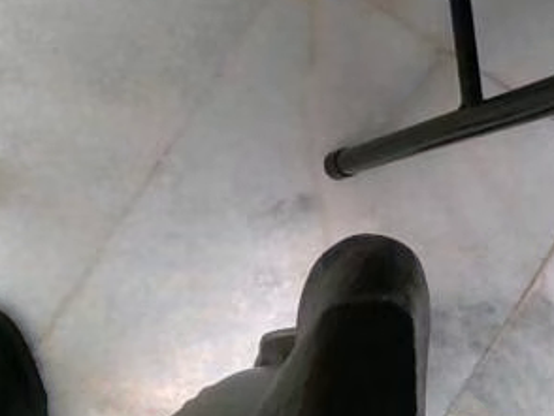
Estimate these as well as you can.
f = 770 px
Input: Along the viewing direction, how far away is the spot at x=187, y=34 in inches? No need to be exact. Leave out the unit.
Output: 26
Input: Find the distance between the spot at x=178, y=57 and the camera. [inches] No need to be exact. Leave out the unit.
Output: 26
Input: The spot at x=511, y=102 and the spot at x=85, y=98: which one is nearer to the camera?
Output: spot at x=511, y=102
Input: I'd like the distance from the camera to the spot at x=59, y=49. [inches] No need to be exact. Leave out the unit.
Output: 26
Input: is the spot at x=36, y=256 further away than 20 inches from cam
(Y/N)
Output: Y
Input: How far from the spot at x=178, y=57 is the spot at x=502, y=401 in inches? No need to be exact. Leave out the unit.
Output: 16
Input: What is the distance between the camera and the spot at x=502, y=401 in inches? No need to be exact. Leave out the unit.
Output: 25
